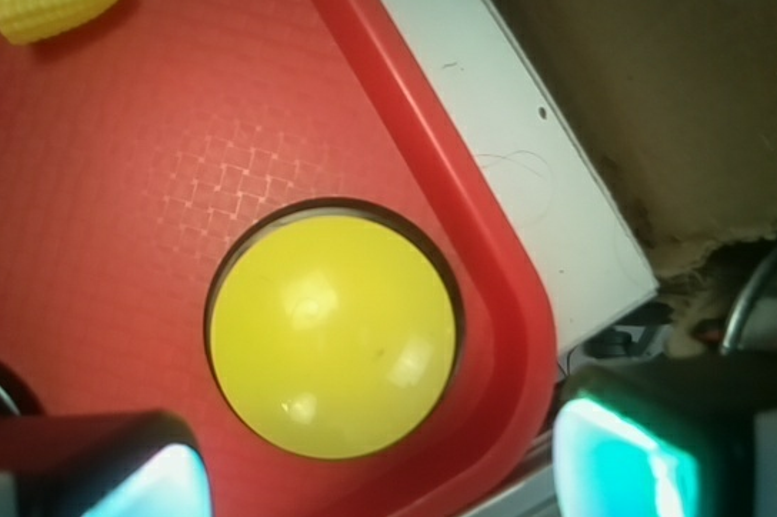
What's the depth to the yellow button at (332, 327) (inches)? I'd say 5.0 in.
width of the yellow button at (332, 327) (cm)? That'd be about 6.8 cm.
